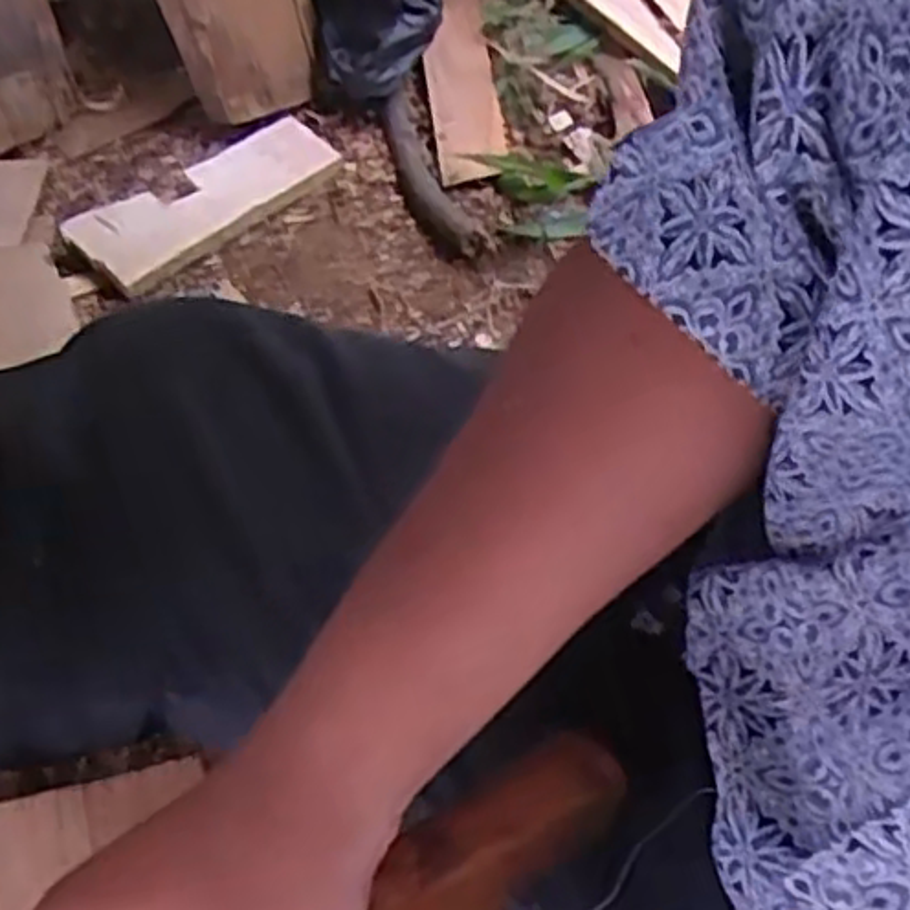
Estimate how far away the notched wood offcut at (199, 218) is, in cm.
86.3
